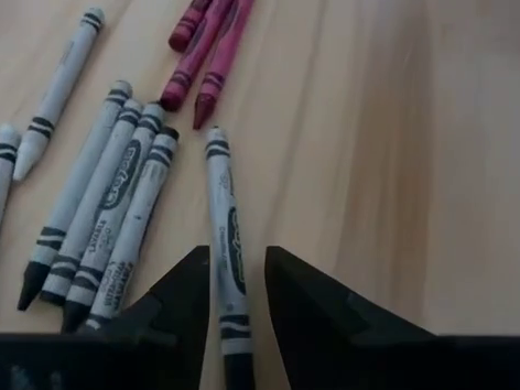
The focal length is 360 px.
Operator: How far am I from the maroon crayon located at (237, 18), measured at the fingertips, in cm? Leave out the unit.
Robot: 11.4
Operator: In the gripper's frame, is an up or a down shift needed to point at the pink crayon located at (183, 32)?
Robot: up
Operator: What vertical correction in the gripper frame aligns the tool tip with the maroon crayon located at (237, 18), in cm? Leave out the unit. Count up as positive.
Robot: 7.9
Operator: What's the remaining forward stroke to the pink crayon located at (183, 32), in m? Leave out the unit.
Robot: 0.073
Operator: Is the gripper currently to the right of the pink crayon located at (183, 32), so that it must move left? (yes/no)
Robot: Yes.
